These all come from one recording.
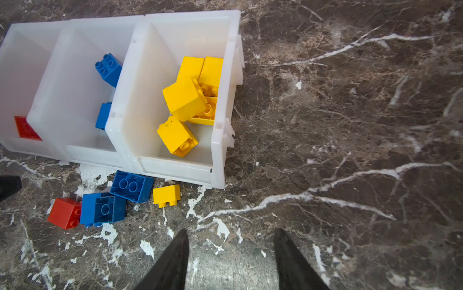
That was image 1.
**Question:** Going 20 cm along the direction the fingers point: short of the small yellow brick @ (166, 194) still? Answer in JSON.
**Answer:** {"estimate": false}

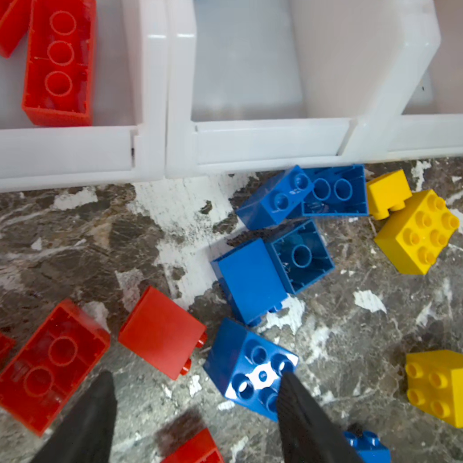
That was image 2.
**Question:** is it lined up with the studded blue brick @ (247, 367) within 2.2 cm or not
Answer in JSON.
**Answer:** {"estimate": false}

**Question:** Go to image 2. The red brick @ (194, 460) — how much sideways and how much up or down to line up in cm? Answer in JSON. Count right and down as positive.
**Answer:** {"right_cm": 0.1, "down_cm": 8.5}

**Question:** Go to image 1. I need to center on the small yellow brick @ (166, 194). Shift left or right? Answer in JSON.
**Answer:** {"estimate": "left"}

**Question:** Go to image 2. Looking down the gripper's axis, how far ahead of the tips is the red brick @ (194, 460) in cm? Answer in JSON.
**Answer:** {"estimate_cm": 2.4}

